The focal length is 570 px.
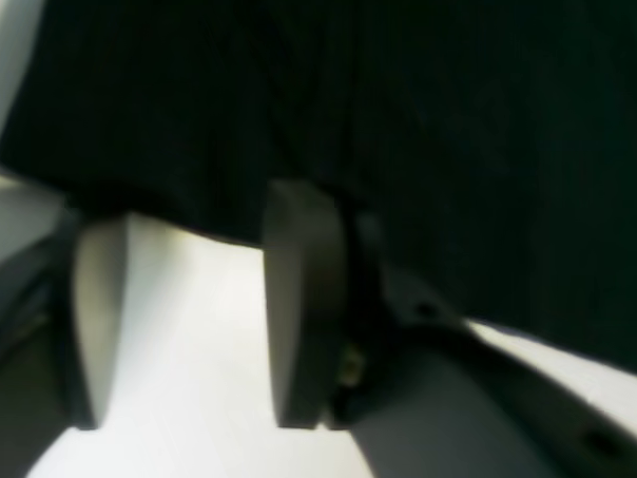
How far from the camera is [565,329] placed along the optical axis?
215mm

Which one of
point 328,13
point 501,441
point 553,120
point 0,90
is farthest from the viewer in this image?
point 553,120

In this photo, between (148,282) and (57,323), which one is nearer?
(57,323)

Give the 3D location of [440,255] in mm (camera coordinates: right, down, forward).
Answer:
(34, 5, 177)

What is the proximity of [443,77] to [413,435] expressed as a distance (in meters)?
0.13

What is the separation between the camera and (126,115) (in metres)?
0.12

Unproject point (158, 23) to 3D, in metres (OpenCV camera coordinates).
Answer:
(-0.035, -0.047, 0.123)

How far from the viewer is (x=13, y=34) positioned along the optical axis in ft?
0.34

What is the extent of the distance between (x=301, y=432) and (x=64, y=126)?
0.09m

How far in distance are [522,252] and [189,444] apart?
129 millimetres

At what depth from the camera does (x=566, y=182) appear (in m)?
0.22

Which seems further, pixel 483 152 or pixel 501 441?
pixel 483 152

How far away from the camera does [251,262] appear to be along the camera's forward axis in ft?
0.45

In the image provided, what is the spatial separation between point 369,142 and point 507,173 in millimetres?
59

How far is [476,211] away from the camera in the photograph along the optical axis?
187mm

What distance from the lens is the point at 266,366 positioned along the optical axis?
5.37 inches

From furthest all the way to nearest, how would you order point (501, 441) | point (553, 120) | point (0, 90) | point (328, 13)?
point (553, 120), point (328, 13), point (0, 90), point (501, 441)

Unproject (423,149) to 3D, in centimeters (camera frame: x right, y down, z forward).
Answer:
(2.9, -2.6, 17.4)

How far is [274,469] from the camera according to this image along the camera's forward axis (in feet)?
0.45

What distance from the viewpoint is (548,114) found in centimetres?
21.5

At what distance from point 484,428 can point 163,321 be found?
7.4 centimetres

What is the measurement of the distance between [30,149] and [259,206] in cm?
5.3

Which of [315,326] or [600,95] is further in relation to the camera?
[600,95]
